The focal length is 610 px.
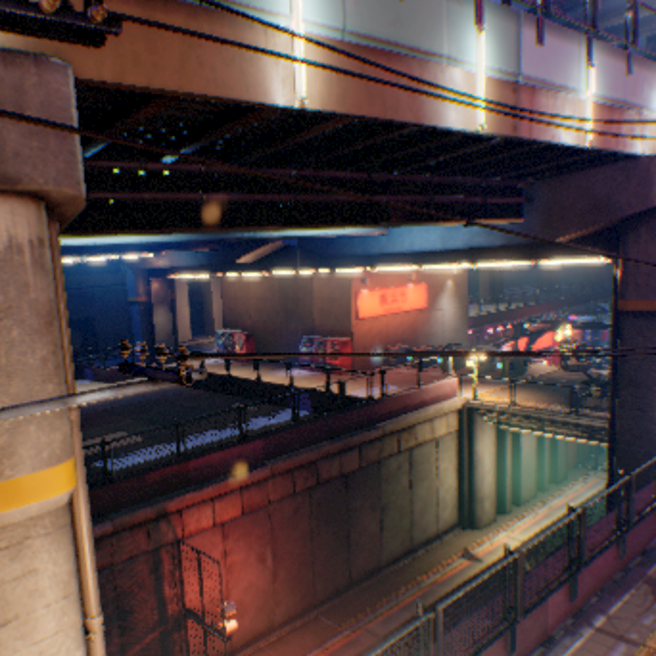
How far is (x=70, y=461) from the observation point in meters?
6.29

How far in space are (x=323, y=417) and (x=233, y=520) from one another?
543 centimetres

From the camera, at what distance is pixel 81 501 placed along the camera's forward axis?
6800mm

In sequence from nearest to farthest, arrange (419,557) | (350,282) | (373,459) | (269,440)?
1. (269,440)
2. (373,459)
3. (419,557)
4. (350,282)

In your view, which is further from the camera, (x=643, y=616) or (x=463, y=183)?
(x=463, y=183)

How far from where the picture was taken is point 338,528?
23663mm

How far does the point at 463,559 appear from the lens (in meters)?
27.0

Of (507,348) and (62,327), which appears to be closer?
(62,327)

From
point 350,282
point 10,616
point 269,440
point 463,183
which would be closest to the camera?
point 10,616

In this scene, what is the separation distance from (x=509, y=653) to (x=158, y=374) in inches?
338

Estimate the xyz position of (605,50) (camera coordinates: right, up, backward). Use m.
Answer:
(6.77, 6.94, -17.32)

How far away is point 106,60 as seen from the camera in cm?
714

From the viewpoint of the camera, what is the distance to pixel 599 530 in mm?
13842

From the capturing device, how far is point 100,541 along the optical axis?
16090 millimetres

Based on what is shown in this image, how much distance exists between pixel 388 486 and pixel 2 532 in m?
21.4

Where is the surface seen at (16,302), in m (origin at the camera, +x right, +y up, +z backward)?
(-3.11, 0.26, -5.71)

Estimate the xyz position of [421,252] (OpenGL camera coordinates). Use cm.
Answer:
(359, 306, -2656)

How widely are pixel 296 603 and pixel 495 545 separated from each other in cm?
1045

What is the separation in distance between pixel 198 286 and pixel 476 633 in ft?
181

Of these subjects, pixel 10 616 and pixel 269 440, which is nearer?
pixel 10 616

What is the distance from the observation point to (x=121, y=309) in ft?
170

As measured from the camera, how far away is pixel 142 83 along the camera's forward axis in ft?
24.7

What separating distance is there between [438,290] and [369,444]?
19881mm
